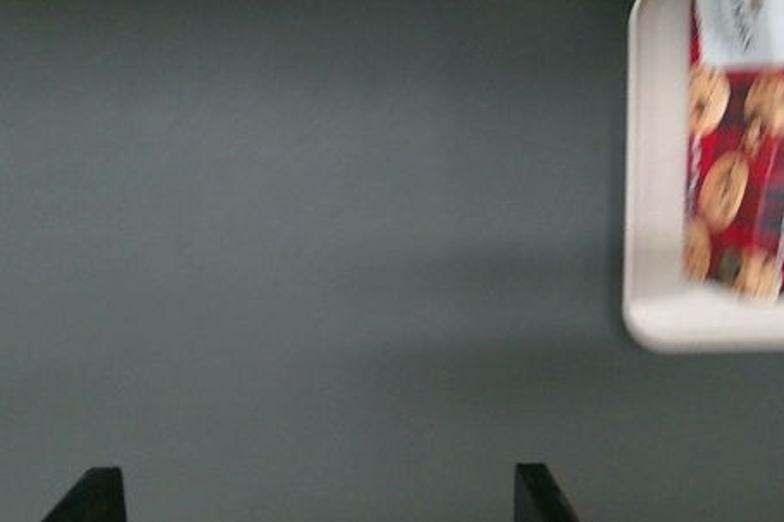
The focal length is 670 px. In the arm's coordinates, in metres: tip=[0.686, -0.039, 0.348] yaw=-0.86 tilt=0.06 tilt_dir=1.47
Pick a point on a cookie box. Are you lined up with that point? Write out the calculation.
Cookie box: pixel (750, 92)
Spot straight below the gripper: (361, 266)
Offset right in the image ≈ 0.249 m
Offset up in the image ≈ 0.119 m
Image right, in the arm's axes = (cos(yaw), sin(yaw)) = (cos(-0.86), sin(-0.86)) = (0.652, -0.758)
Image up, in the arm's axes = (-sin(yaw), cos(yaw)) = (0.758, 0.652)
Move = offset right * image right + offset up * image up = 0.249 * (0.652, -0.758) + 0.119 * (0.758, 0.652) = (0.253, -0.111) m
New position = tip + move = (0.686, -0.039) + (0.253, -0.111) = (0.939, -0.150) m
Distance to move = sqrt(0.253^2 + (-0.111)^2) = 0.276 m
Lined up (within 0.02 m)? 0.276 >= 0.02, so no
